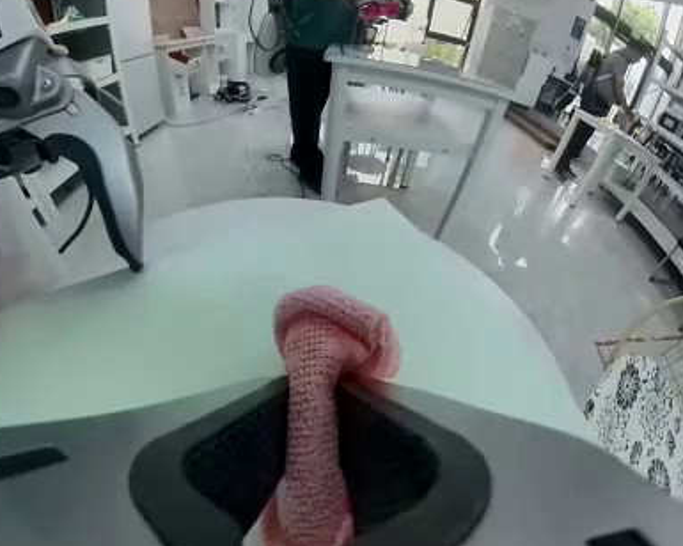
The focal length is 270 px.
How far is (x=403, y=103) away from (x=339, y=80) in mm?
495

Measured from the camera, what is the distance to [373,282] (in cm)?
16.7

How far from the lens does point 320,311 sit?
10.7 centimetres

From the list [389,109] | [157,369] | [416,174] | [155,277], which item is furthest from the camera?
[416,174]

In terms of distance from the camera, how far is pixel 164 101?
198.7 centimetres

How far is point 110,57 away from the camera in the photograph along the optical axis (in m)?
1.071

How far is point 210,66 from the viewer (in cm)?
247.5

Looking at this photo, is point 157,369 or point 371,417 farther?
point 157,369

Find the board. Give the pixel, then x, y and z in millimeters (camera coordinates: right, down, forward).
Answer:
[192, 312], at (-81, 23, 133)

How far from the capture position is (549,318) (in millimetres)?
1163

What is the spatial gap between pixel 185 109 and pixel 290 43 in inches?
77.26

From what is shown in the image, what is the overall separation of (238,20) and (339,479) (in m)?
5.030

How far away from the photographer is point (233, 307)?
5.51 inches

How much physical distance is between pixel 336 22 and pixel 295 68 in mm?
311

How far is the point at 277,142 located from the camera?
188.7cm

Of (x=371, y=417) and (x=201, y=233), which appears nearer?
(x=371, y=417)

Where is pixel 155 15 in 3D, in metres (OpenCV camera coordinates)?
(-2.012, -2.825, 1.737)

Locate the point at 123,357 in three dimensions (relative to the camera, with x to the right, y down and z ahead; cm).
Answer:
(-11.1, 4.7, 11.2)

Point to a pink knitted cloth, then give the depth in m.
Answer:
(323, 401), 0.098 m
